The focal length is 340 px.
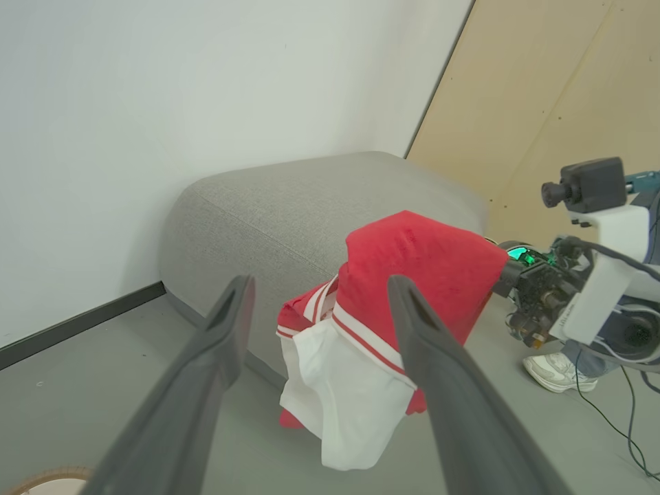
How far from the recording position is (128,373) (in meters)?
0.61

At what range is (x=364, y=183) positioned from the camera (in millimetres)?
811

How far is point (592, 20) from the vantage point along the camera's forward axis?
133.7 centimetres

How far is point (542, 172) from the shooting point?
5.316ft

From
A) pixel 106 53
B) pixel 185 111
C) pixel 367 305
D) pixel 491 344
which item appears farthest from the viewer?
pixel 491 344

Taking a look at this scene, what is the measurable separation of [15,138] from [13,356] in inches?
14.83

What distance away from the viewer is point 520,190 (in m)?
1.70

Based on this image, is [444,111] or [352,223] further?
[444,111]

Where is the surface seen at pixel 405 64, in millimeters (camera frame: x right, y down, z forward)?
(286, -689, 1252)

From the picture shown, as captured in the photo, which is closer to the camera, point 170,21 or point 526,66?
point 170,21

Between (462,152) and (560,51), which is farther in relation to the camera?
(462,152)

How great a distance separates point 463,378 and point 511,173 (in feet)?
6.24

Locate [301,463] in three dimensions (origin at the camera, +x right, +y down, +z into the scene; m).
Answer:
(-0.048, 0.368, 0.578)

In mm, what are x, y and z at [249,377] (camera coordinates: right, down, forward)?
(-160, 262, 683)

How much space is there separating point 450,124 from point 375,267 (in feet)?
5.74

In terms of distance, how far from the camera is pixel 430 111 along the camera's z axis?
1.77m

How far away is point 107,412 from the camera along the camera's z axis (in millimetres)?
542

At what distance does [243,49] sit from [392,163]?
25.62 inches

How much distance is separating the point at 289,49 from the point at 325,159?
0.31 m

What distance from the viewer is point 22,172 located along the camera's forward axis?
423 millimetres

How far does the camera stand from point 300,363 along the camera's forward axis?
10.61 inches

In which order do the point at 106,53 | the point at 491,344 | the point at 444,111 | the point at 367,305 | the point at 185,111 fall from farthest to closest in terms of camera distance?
the point at 444,111 > the point at 491,344 > the point at 185,111 > the point at 106,53 > the point at 367,305

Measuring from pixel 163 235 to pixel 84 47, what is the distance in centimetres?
33.7
